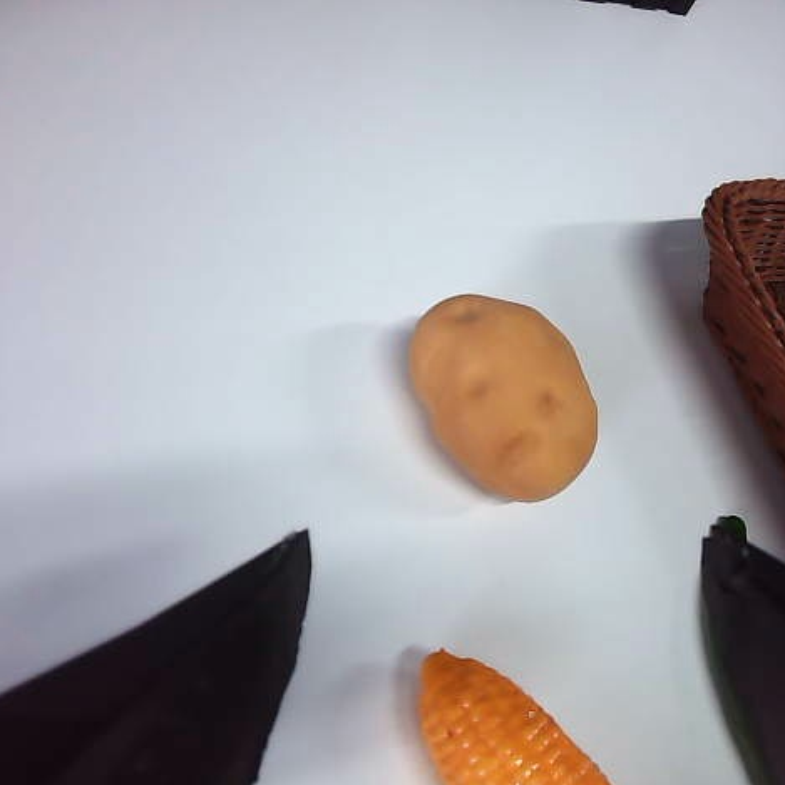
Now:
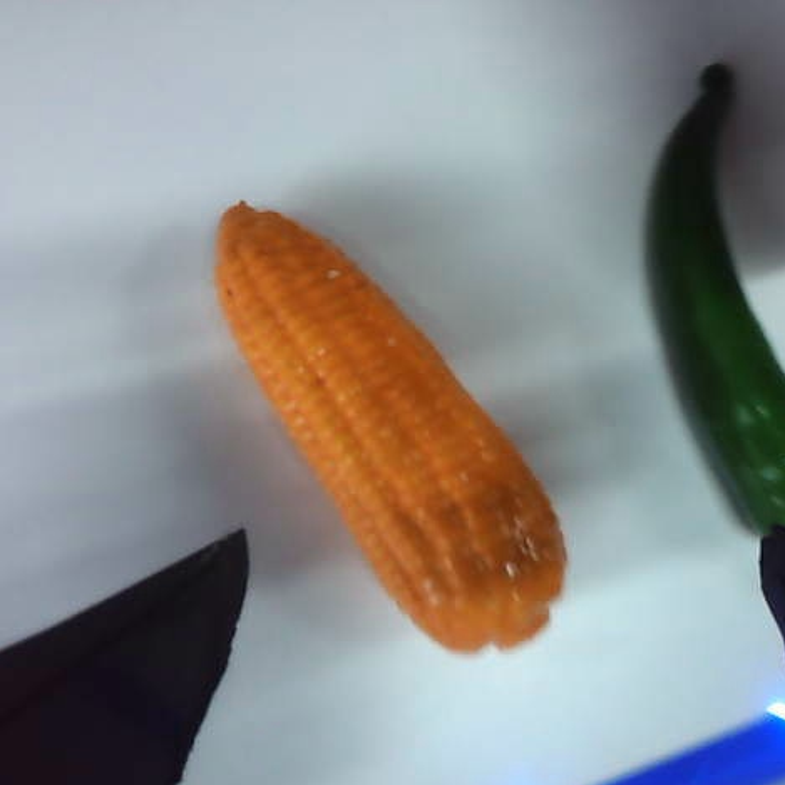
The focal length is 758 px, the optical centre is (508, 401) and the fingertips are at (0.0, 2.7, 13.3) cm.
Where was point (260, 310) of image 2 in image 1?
[484, 750]
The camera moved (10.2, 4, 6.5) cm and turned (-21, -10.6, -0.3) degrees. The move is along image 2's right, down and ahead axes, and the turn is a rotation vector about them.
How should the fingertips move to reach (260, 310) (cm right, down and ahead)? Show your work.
In image 1: (484, 750)
Lens distortion: small
Corrected for the turn = (484, 750) rotated by (21, 10.6, 0.3) degrees = (621, 452)
Disparity in x = 621 − 260 = 361 px
Pixels from centre = 621 − 508 = 113 px
Depth = (focal length × move right − pixels from centre × move ahead) ÷ disparity = (758 × 10.2 − 113 × 6.5) ÷ 361 = (7731.6 − 734.5) ÷ 361 = 6997.1 ÷ 361 = 19.4 cm
Right of the camera = (x − centre x) × depth ÷ focal length = (260 − 508) × 19.4 ÷ 758 = -6.3 cm
Down from the camera = (y − centre y) × depth ÷ focal length = (310 − 401) × 19.4 ÷ 758 = -2.3 cm
From the fingertips = (right, down, depth) − fingertips = (-6.3, -2.3, 19.4) − (0.0, 2.7, 13.3) = (-6.3, -5.0, 6.1) cm
Between the fingers? no
